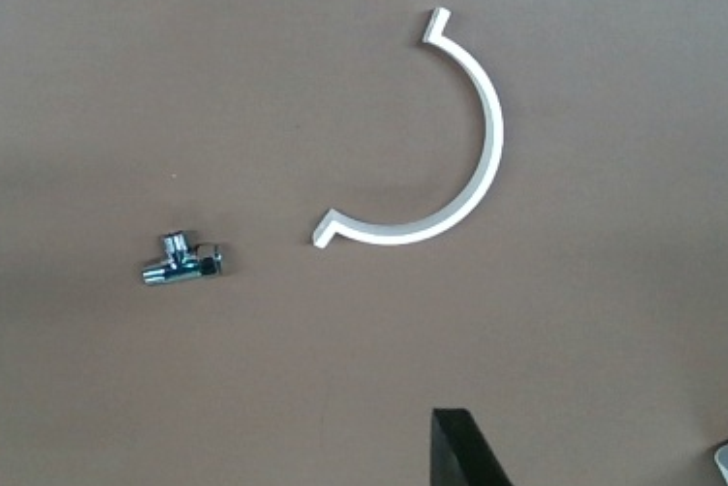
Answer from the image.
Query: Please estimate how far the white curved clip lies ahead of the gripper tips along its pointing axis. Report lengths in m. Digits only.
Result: 0.392
